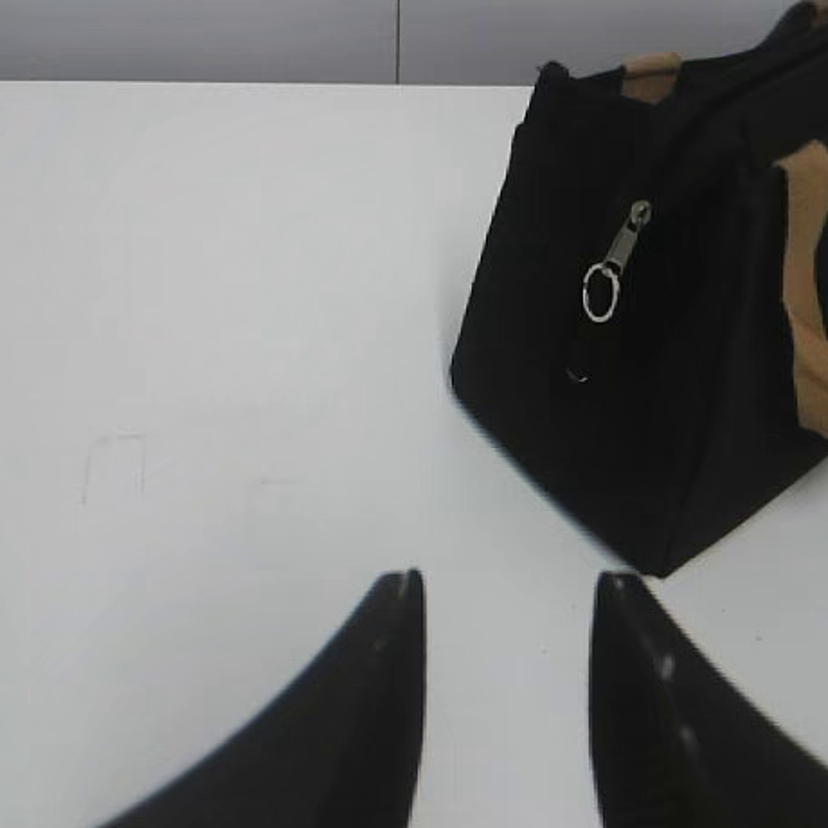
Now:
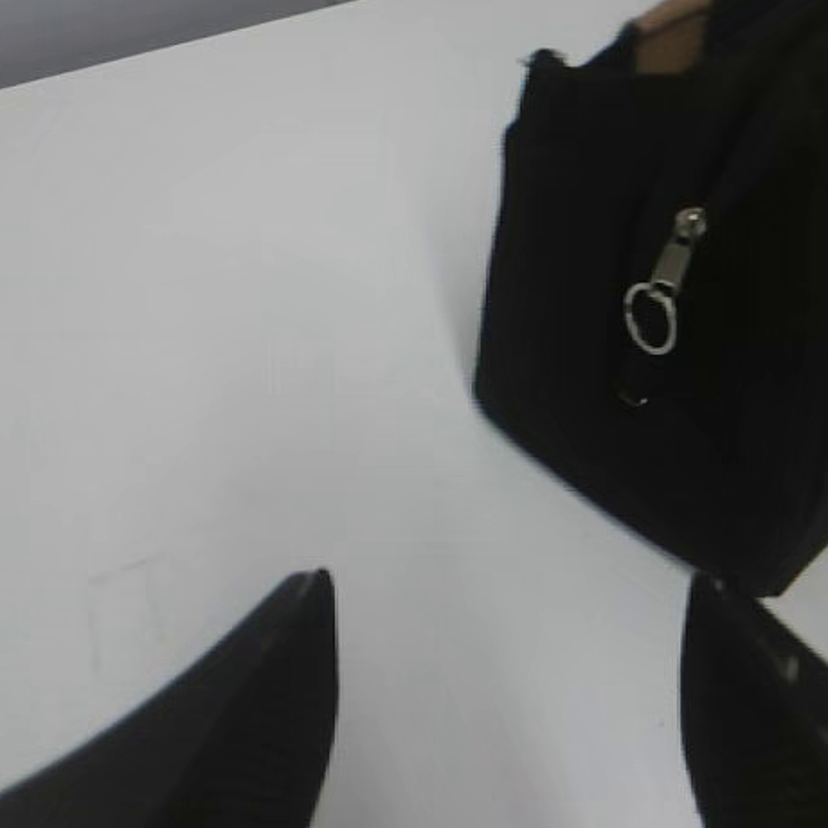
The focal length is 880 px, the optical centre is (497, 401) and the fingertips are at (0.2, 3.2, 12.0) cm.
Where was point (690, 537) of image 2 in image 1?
[601, 509]
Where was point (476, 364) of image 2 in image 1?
[457, 337]
